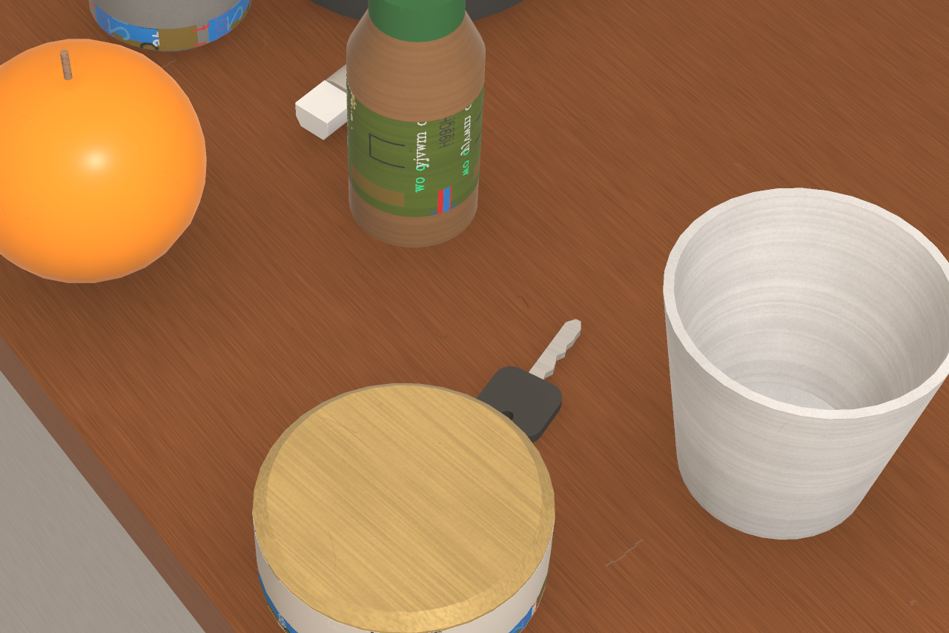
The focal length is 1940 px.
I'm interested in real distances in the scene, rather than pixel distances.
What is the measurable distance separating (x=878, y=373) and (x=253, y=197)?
0.720 ft

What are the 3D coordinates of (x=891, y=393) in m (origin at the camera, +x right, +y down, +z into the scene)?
(0.124, 0.023, 0.578)

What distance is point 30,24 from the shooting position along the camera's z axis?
714mm

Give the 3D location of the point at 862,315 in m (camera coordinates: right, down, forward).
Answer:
(0.117, 0.000, 0.583)

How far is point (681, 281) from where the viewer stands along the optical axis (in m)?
0.56

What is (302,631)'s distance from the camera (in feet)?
1.76

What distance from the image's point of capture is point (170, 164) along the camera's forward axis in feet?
1.96

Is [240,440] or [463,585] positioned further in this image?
[240,440]

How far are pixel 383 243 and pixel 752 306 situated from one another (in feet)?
0.43

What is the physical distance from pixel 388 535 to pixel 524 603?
0.140 ft

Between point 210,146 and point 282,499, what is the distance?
180 mm

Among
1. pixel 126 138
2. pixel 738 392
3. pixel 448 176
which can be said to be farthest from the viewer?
pixel 448 176

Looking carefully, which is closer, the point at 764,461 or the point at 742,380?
the point at 764,461

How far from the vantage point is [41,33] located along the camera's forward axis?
0.71 meters

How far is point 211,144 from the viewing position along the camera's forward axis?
678mm

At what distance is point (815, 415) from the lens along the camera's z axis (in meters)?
0.51

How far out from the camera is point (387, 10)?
583mm

